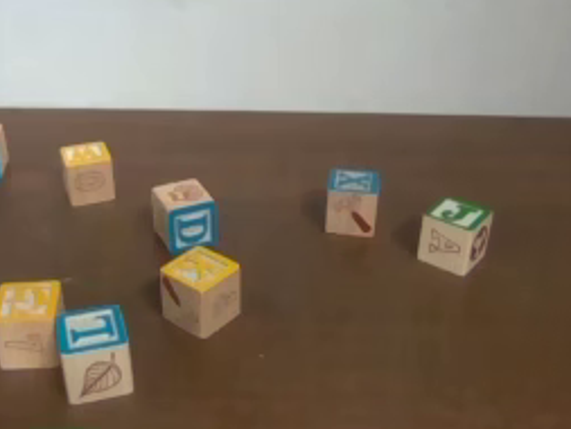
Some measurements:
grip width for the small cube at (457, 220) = 36mm.
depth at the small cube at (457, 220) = 413mm.
